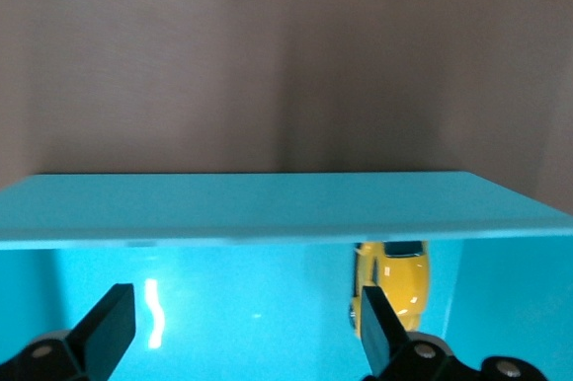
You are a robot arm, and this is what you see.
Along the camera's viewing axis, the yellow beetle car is 24 centimetres out.
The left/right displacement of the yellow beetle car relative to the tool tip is 9 centimetres to the right.
